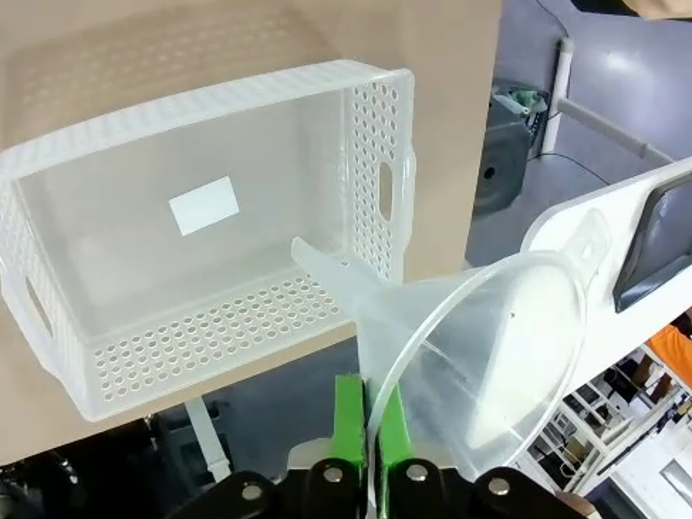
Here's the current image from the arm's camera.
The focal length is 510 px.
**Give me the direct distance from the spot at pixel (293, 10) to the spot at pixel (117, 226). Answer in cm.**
20

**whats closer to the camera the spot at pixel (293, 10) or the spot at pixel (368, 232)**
spot at pixel (293, 10)

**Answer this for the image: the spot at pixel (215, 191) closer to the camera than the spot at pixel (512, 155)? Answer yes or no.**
Yes.

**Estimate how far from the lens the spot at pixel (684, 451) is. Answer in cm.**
290

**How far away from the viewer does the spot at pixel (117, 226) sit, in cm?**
36

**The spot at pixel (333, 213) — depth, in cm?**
46

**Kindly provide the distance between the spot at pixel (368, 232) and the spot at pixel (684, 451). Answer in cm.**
366

